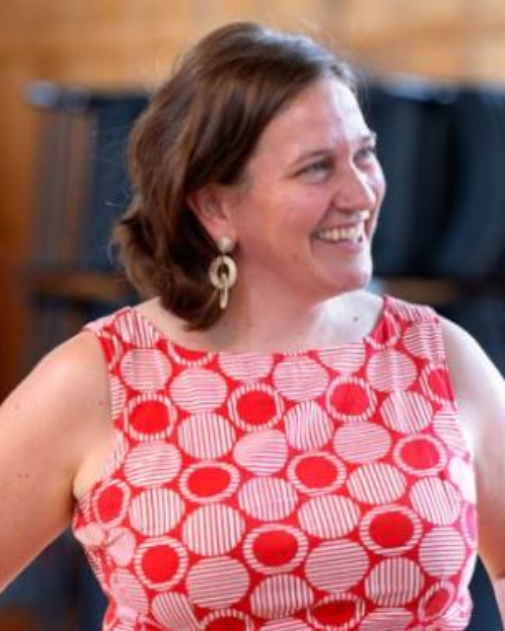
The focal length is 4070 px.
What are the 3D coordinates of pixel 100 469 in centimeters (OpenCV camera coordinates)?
(-16, 16, 428)

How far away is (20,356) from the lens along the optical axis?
21296 mm

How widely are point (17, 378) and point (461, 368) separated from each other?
17044 millimetres

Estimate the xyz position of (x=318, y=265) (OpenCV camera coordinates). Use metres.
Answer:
(0.07, -0.05, 4.32)

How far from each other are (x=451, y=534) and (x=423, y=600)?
74mm

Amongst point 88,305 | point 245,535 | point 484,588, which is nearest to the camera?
point 245,535

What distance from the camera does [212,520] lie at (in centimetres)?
412

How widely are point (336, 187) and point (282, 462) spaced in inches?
12.7

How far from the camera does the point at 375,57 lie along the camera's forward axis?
18867mm

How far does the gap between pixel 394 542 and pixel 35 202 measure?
8.79 meters

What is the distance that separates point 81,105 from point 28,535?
750 centimetres

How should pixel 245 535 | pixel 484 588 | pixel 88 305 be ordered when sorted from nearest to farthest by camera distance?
1. pixel 245 535
2. pixel 484 588
3. pixel 88 305

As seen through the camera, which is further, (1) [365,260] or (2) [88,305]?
(2) [88,305]

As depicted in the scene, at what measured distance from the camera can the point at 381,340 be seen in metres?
4.47

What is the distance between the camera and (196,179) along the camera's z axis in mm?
4379

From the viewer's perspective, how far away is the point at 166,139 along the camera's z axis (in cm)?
441

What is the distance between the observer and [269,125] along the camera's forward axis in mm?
4324

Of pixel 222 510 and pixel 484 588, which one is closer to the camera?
pixel 222 510

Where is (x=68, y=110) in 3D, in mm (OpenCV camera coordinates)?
(-543, -606, 12021)

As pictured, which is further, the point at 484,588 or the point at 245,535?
the point at 484,588

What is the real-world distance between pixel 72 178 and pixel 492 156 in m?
1.63

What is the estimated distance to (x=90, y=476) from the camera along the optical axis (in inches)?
169

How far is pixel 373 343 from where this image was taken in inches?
175
